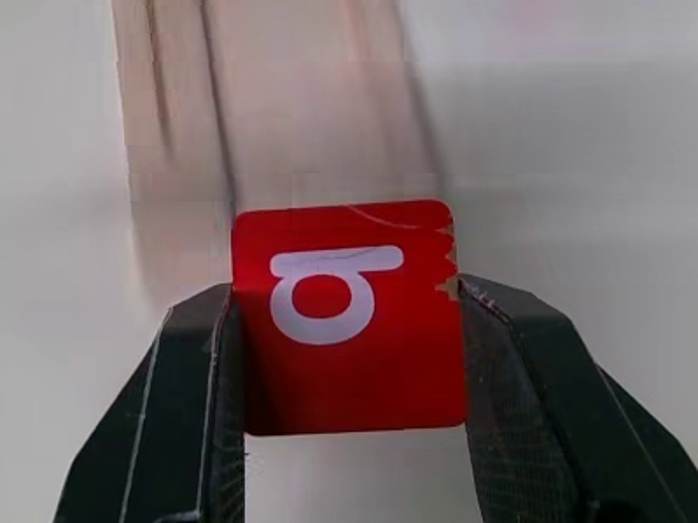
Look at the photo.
- How far is pixel (401, 212) from where the picture was taken?
- The depth is 10.0 centimetres.
- At what distance from the camera does pixel (520, 366) appear?
- Depth: 7.3 centimetres.
- distance camera pixel (149, 90)
- 17.1 centimetres, roughly.
- What distance is there between pixel (520, 366) and pixel (240, 299)?
- It's about 4.0 centimetres.
- Between pixel (499, 364) and pixel (417, 212), which is nearer the lens?
- Looks like pixel (499, 364).
